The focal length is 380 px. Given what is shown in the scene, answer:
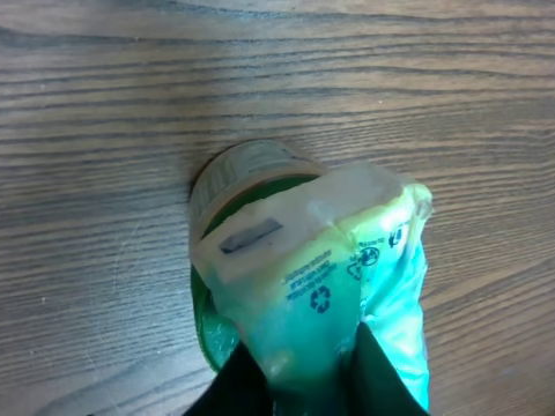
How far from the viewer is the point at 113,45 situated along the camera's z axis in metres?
0.145

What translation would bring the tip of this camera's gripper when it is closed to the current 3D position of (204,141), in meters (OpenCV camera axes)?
(-0.037, -0.063, 0.070)

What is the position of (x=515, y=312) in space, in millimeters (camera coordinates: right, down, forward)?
(168, 74, 252)

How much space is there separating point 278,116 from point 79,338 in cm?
14.1

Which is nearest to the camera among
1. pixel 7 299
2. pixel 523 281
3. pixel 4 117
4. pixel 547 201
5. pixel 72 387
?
pixel 4 117

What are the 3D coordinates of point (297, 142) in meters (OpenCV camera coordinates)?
(0.010, -0.030, 0.174)

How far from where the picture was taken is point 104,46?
0.144 meters

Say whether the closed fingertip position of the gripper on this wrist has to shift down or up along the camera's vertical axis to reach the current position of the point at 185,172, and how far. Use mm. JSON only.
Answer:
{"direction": "up", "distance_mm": 49}

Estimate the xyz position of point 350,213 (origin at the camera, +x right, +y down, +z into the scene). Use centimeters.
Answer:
(1.6, 0.1, 7.8)

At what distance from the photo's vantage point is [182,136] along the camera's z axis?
6.38 inches

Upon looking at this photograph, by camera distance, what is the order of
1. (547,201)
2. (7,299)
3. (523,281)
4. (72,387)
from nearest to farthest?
1. (7,299)
2. (72,387)
3. (547,201)
4. (523,281)

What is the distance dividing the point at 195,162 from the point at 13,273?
9.1 cm

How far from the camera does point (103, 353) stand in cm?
19.1

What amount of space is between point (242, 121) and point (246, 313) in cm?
11.3

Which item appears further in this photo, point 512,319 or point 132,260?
point 512,319

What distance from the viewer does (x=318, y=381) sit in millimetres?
69

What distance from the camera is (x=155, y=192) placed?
6.61 inches

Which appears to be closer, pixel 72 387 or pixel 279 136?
pixel 279 136

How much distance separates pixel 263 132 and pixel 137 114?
2.04 inches

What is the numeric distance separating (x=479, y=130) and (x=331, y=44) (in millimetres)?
95

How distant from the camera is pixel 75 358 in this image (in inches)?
7.42

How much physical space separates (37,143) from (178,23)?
0.072 metres

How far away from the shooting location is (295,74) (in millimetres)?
163

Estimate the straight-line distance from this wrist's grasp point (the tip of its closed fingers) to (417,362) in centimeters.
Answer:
3.2

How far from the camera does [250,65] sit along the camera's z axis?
15.8cm

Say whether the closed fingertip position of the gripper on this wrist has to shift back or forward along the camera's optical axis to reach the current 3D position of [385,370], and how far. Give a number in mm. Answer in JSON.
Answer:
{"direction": "back", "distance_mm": 28}

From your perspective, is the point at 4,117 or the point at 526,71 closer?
the point at 4,117
